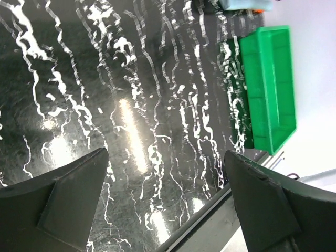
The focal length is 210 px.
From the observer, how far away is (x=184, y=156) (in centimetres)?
44.5

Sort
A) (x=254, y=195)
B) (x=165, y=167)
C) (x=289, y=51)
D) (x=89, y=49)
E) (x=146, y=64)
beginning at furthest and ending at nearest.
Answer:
(x=289, y=51) → (x=165, y=167) → (x=146, y=64) → (x=89, y=49) → (x=254, y=195)

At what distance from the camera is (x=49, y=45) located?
0.263m

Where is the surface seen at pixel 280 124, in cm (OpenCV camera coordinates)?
(43.6, -1.5, 79.4)

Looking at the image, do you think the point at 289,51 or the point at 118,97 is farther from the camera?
the point at 289,51

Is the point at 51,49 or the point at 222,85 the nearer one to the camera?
the point at 51,49

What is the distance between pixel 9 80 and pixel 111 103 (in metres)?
0.131

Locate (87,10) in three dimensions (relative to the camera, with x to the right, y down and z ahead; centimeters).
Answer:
(-11.8, -16.9, 29.3)

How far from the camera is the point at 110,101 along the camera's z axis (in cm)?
32.3

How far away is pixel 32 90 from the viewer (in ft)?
0.826

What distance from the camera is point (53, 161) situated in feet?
0.888

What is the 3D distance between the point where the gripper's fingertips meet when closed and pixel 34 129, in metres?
0.198

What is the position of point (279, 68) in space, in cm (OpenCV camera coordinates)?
(39.9, -21.6, 73.1)

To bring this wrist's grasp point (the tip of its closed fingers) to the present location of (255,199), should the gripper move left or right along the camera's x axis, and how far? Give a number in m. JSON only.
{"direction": "right", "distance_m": 0.044}

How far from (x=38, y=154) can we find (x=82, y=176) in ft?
0.639

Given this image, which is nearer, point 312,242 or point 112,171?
point 312,242

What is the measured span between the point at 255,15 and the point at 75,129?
647 millimetres

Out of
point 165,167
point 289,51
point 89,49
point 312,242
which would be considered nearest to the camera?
point 312,242

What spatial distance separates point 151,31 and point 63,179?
1.135 feet

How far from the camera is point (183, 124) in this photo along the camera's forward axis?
437 mm

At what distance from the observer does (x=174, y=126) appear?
421mm

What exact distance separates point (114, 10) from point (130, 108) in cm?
15.6

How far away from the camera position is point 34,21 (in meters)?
0.250

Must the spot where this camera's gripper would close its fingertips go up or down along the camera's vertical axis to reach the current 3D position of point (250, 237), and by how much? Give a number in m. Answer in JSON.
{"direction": "down", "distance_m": 0.038}

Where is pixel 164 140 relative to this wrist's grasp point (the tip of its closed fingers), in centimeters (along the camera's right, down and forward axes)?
(-0.6, 0.6, 25.4)

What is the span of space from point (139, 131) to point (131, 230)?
0.574 ft

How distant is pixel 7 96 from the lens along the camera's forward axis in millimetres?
235
